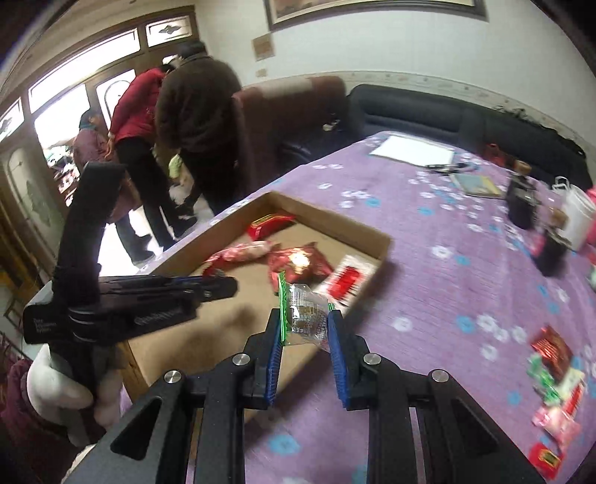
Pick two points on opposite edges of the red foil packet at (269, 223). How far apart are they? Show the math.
True size ≈ 6.1 cm
Endpoints: (249, 235), (286, 214)
Apparent size = √((286 − 249)² + (235 − 214)²) = 43 px
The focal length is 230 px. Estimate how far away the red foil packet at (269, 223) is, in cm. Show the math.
Depth = focal length × true size / apparent size = 230 × 6.1 / 43 = 32.6 cm
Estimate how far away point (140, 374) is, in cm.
17.4
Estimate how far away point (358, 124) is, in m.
1.347
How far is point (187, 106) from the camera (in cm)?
85.2
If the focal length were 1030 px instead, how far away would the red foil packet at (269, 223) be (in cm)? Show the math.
Depth = focal length × true size / apparent size = 1030 × 6.1 / 43 = 146.1 cm
